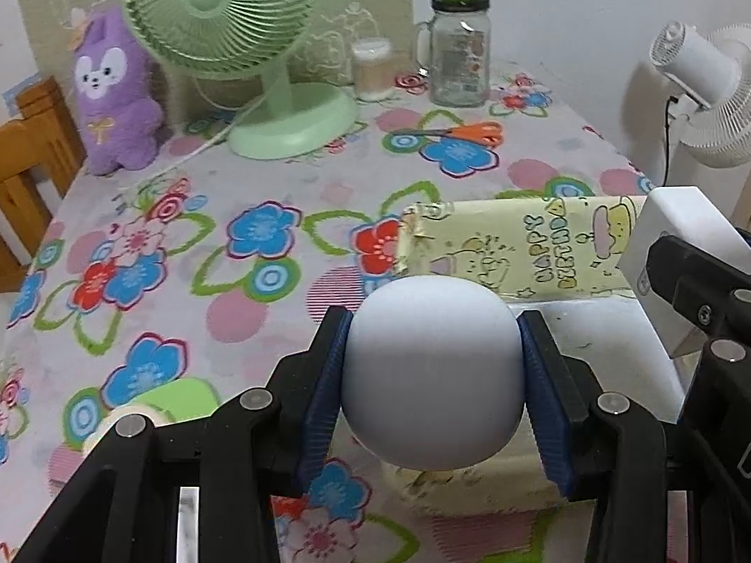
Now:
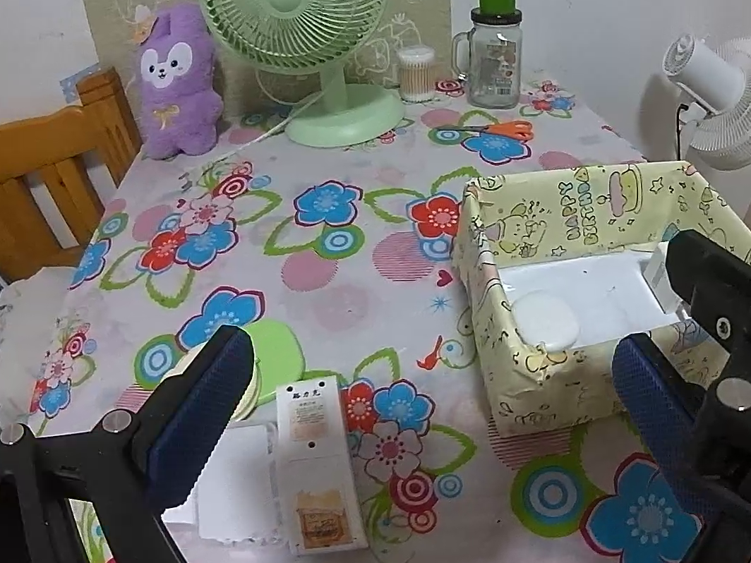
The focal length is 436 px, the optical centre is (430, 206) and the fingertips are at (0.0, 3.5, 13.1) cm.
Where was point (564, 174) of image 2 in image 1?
[532, 205]
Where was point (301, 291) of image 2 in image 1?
[227, 341]
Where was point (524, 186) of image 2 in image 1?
[478, 218]
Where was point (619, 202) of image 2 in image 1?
[605, 241]
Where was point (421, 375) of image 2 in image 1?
[355, 454]
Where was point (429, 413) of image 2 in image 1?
[365, 500]
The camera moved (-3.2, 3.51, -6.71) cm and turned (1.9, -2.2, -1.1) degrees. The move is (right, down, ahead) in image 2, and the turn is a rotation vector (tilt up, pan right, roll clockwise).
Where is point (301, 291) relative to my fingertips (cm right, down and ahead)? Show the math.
Same point in image 1: (227, 341)
Lens distortion: too large to triangulate
Depth by eye ≈ 35.8 cm
Right of the camera ≈ -11.0 cm
Down from the camera ≈ 7.3 cm
From the fingertips = (right, down, depth) - fingertips = (-11.0, 7.3, 35.8) - (0.0, 3.5, 13.1) = (-11.0, 3.8, 22.7) cm
Between the fingers? no
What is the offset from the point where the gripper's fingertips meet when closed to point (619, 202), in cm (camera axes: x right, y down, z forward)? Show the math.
Same point in image 1: (605, 241)
Lens distortion: small
With the camera's turn undone = (605, 241) rotated by (-1.9, 2.2, 1.1) degrees = (625, 260)
Disparity in y = 260 - 202 = 58 px
Pixels from centre = 260 - 206 = 54 px
Depth = (focal length × move down - pixels from centre × move ahead) / disparity = (436 × 3.51 - 54 × (-6.71)) / 58 = (1530.36 - (-362.34)) / 58 = 1892.7 / 58 = 32.6 cm
Right of the camera ≈ 15.1 cm
Down from the camera ≈ -0.3 cm
From the fingertips = (right, down, depth) - fingertips = (15.1, -0.3, 32.6) - (0.0, 3.5, 13.1) = (15.1, -3.8, 19.5) cm
Between the fingers? no
